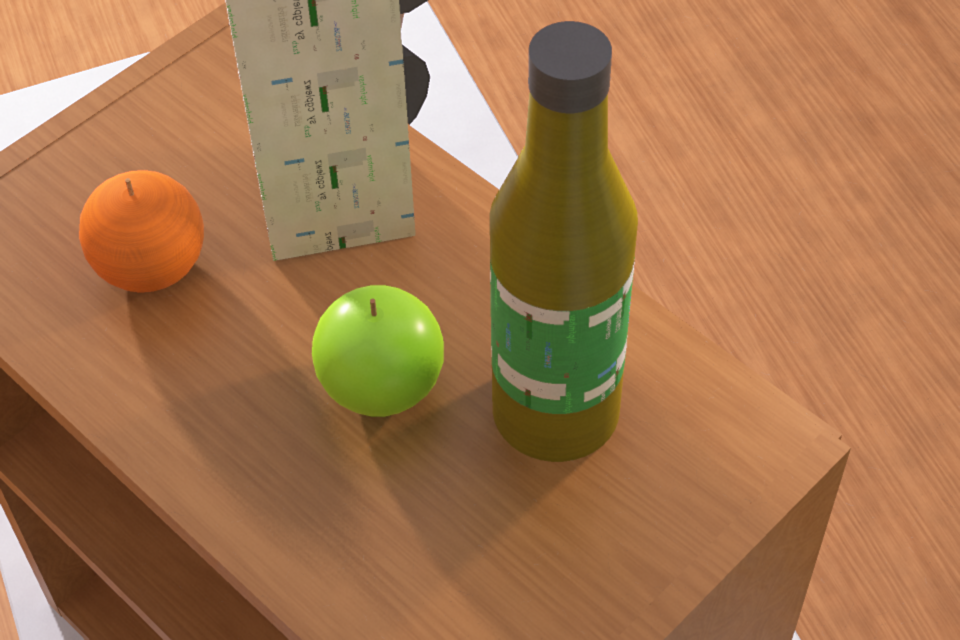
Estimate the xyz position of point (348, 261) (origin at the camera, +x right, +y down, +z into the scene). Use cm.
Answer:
(-6.6, -2.9, 83.6)

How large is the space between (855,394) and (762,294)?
7.67 inches

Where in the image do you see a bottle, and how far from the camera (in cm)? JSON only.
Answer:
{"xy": [562, 258], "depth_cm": 64.9}

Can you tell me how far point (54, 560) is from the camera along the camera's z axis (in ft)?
3.680

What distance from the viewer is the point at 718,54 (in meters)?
2.532

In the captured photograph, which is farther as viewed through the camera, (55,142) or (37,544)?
(37,544)

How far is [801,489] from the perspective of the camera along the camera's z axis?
75.3 centimetres

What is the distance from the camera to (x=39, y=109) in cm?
146.6

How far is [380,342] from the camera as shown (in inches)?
29.11

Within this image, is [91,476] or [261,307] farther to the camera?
[91,476]

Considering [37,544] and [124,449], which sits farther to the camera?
[37,544]

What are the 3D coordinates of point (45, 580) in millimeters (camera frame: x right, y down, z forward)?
(-295, 177, 1128)

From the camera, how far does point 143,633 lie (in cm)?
114.5

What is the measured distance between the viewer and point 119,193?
79.2cm

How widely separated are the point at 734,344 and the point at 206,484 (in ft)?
4.988

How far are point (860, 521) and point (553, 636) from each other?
1407 millimetres

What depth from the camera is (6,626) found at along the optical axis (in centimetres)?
197.5

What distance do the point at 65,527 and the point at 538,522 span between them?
352 mm
